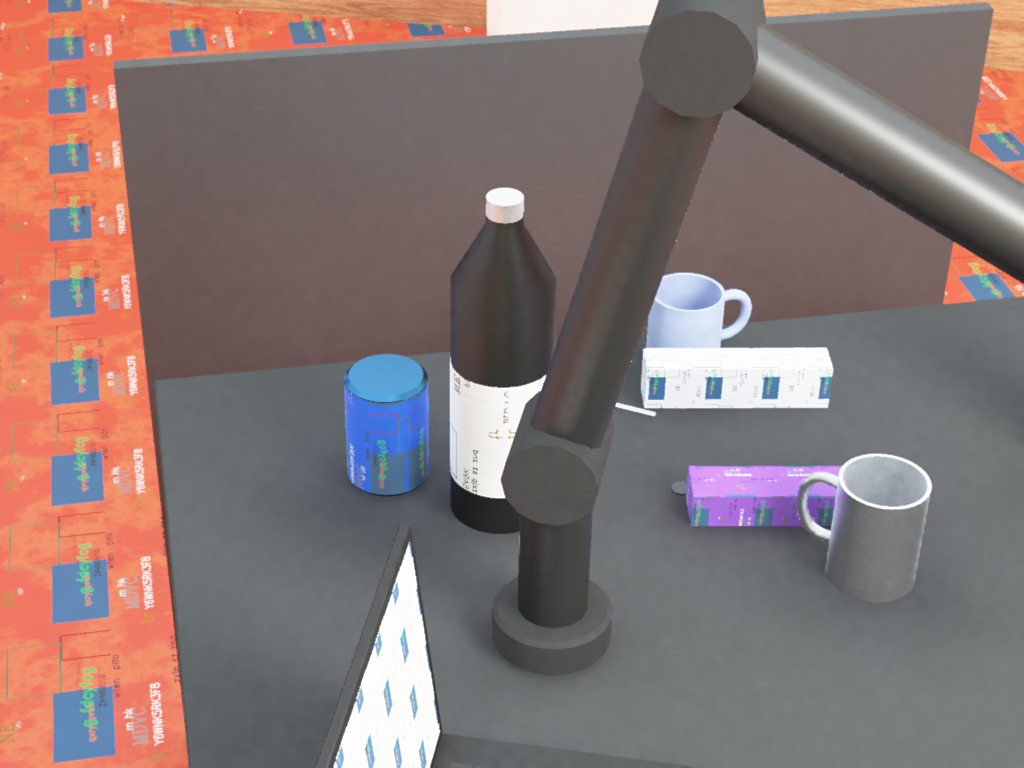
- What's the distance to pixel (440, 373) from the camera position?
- 6 feet
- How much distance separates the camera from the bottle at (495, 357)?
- 5 feet
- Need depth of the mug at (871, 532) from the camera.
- 5 feet
